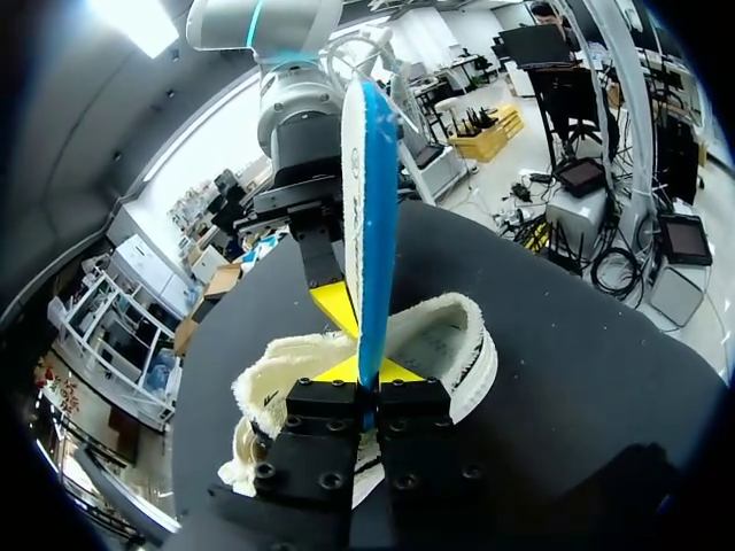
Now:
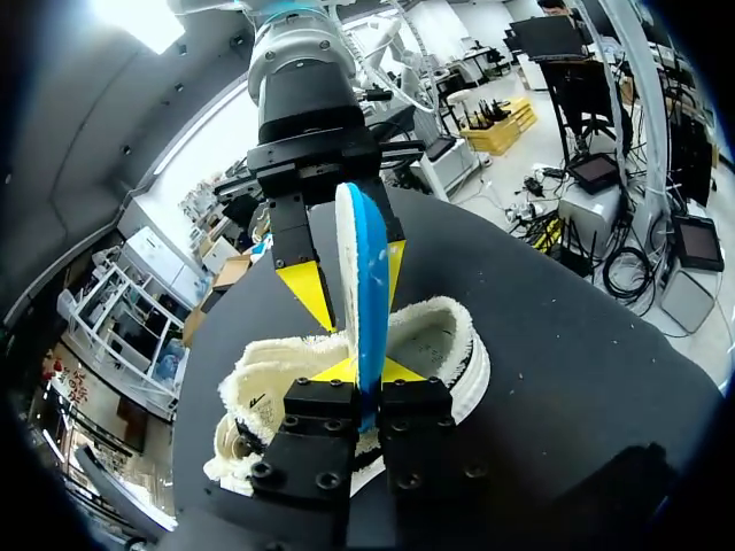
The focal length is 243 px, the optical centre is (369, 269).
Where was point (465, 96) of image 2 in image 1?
[453, 104]
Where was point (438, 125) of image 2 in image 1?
[426, 133]
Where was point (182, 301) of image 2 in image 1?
[171, 310]
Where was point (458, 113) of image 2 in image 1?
[446, 120]
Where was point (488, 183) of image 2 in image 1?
[476, 189]
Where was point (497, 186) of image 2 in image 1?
[485, 192]
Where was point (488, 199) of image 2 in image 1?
[476, 205]
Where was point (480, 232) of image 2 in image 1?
[475, 234]
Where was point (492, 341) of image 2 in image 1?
[491, 331]
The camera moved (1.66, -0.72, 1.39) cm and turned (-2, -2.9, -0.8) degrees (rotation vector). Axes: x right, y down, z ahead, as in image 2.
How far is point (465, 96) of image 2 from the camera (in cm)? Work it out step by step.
Match in image 1: (453, 104)
Lens distortion: too large to triangulate
Depth ≈ 229.8 cm
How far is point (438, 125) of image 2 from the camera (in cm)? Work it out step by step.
Match in image 1: (426, 133)
Lens distortion: too large to triangulate
Depth ≈ 165.3 cm
